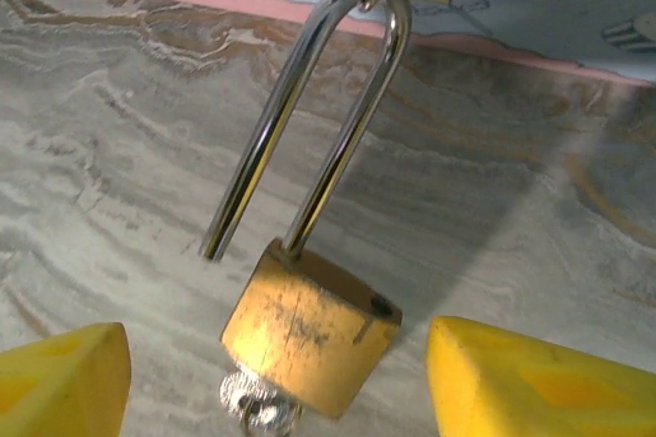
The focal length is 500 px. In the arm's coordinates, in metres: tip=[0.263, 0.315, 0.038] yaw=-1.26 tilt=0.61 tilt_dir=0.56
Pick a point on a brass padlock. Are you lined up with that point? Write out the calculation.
Brass padlock: pixel (308, 330)
Spot straight below the gripper: (281, 342)
Error right in the picture ≈ 0.006 m
Error up in the picture ≈ 0.002 m
Picture right, in the arm's axes = (cos(yaw), sin(yaw)) = (cos(-1.26), sin(-1.26)) = (0.306, -0.952)
Picture up, in the arm's axes = (-sin(yaw), cos(yaw)) = (0.952, 0.306)
Move = error right * picture right + error up * picture up = 0.006 * (0.306, -0.952) + 0.002 * (0.952, 0.306) = (0.004, -0.005) m
Goal = tip + move = (0.263, 0.315) + (0.004, -0.005) = (0.267, 0.310) m
Distance to move = sqrt(0.004^2 + (-0.005)^2) = 0.006 m
Lined up (within 0.02 m)? 0.006 < 0.02, so yes
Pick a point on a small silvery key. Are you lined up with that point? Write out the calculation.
Small silvery key: pixel (261, 414)
Spot straight below the gripper: (281, 342)
Error right in the picture ≈ -0.008 m
Error up in the picture ≈ -0.021 m
Picture right, in the arm's axes = (cos(yaw), sin(yaw)) = (cos(-1.26), sin(-1.26)) = (0.306, -0.952)
Picture up, in the arm's axes = (-sin(yaw), cos(yaw)) = (0.952, 0.306)
Move = error right * picture right + error up * picture up = -0.008 * (0.306, -0.952) + (-0.021) * (0.952, 0.306) = (-0.022, 0.001) m
Goal = tip + move = (0.263, 0.315) + (-0.022, 0.001) = (0.241, 0.316) m
Distance to move = sqrt((-0.022)^2 + 0.001^2) = 0.022 m
Lined up (within 0.02 m)? 0.022 >= 0.02, so no
